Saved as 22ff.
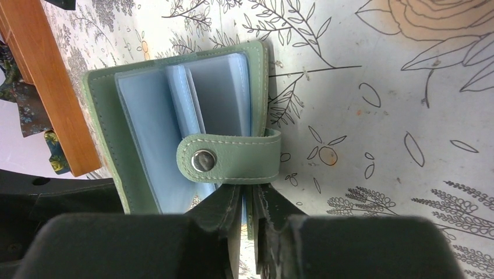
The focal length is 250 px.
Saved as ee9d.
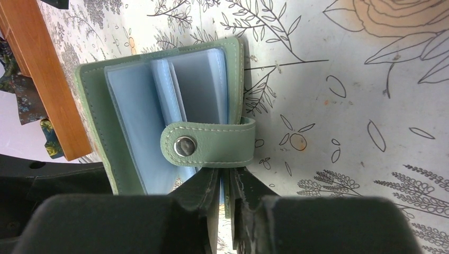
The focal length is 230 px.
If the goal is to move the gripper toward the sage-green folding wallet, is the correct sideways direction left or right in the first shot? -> Left
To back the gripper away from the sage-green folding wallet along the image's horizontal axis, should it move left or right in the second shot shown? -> Right
